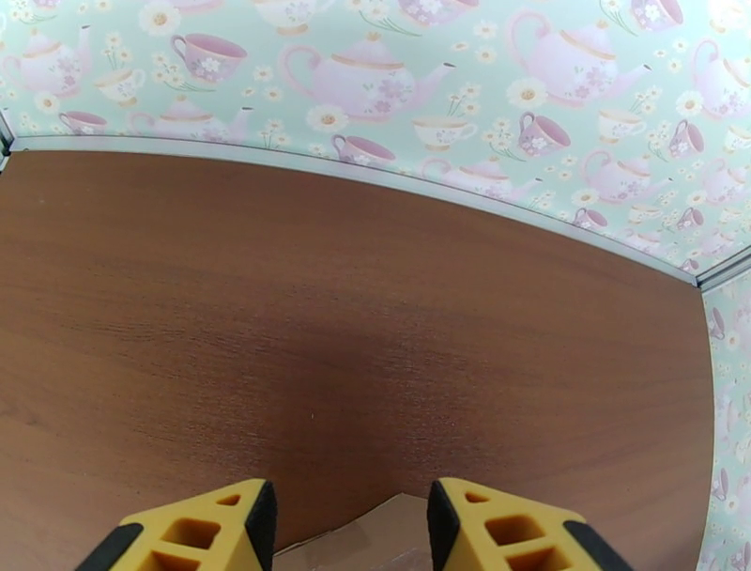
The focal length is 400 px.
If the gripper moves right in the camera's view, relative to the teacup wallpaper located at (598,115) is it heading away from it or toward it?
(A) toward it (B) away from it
(A) toward it

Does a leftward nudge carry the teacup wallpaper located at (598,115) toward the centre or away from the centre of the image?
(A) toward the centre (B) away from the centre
(A) toward the centre

